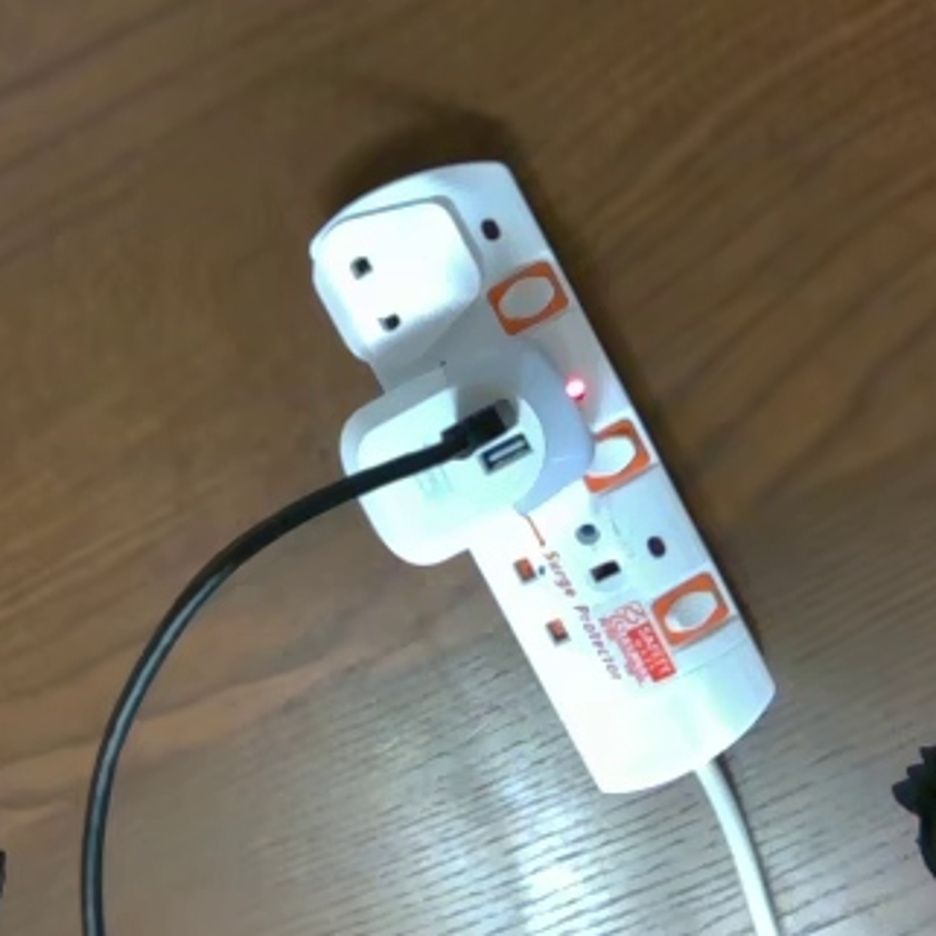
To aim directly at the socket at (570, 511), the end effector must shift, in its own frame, down.
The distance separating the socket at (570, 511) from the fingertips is 0.206 m.
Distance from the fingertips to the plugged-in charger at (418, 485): 0.176 m.
